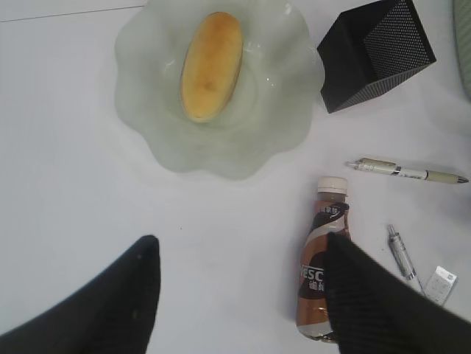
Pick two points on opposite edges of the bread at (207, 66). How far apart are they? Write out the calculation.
Physical span ≈ 5.6 cm
Opposite edges: (185, 61), (238, 74)
Apparent span = sqrt((238 - 185)^2 + (74 - 61)^2) = 55 px
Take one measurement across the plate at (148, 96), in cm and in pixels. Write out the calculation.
Physical span ≈ 20.8 cm
Opposite edges: (115, 89), (319, 89)
Apparent span = 319 - 115 = 204 px
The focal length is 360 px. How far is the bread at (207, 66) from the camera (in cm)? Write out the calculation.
Depth = focal length * physical span / apparent span = 360 * 5.6 / 55 = 36.7 cm
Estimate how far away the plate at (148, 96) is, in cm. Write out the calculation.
Depth = focal length * physical span / apparent span = 360 * 20.8 / 204 = 36.7 cm
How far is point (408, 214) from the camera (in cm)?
42.9
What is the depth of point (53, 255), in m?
0.394
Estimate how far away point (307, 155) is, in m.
0.428
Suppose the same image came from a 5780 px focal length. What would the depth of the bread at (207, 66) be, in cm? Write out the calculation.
Depth = focal length * physical span / apparent span = 5780 * 5.6 / 55 = 588.5 cm
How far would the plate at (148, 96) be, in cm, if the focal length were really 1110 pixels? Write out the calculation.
Depth = focal length * physical span / apparent span = 1110 * 20.8 / 204 = 113.2 cm
